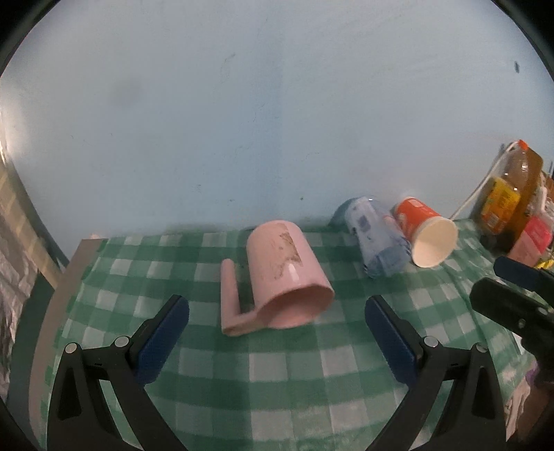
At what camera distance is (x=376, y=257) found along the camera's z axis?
0.22m

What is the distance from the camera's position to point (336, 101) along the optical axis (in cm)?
21.7

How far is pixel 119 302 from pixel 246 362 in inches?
6.78

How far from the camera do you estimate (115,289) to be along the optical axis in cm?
21.5

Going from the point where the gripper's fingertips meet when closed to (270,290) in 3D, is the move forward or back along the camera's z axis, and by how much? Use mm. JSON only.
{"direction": "forward", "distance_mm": 37}

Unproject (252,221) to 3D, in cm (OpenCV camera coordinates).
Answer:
(-3.4, -1.7, 31.9)

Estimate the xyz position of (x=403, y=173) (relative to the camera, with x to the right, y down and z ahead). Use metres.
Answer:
(0.210, -0.095, 0.293)

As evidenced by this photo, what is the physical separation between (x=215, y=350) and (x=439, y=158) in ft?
1.44

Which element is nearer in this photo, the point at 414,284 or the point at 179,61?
the point at 179,61

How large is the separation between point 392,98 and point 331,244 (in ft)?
0.76

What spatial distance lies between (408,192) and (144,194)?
1.404 feet

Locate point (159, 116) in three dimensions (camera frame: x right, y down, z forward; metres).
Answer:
(-0.139, -0.139, 0.200)

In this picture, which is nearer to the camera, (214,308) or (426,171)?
(214,308)

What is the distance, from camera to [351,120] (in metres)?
0.23

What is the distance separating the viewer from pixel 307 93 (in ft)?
0.69

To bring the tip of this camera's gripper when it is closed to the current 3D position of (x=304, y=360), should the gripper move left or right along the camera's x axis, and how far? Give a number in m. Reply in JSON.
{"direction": "right", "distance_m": 0.028}

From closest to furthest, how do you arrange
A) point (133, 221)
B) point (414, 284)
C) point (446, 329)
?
point (446, 329) → point (414, 284) → point (133, 221)

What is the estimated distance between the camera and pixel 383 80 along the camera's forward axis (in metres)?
0.20

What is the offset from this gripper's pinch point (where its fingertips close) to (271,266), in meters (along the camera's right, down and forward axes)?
(-0.003, -0.005, 0.053)

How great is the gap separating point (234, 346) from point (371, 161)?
0.966 ft

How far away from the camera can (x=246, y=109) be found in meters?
0.22

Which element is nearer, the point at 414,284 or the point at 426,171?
the point at 414,284

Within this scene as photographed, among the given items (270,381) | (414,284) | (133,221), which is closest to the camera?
(270,381)

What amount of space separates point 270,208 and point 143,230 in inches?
8.30

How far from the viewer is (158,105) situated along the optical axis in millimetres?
192

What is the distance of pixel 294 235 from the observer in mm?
215

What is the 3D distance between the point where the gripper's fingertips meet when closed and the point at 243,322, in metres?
0.08
